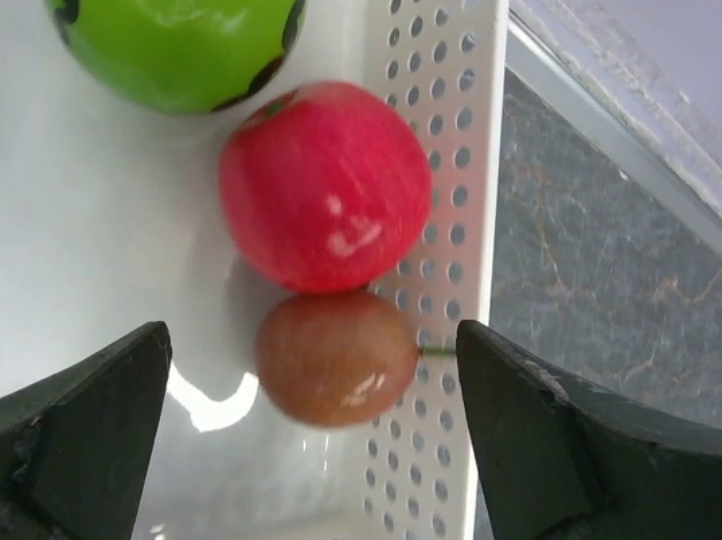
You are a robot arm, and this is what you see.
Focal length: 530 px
what is distance of the white basket to the camera
(Unit: centimetres) -> Around 19.8cm.
what is distance of the green fruit at (186, 27) to the camera
(Unit: centimetres) -> Around 14.1cm.
what is distance of the reddish round fruit at (324, 179) to the camera
(Unit: centimetres) -> Around 17.3cm.
Quick check: the reddish round fruit at (324, 179) wider than 4cm? -> Yes.
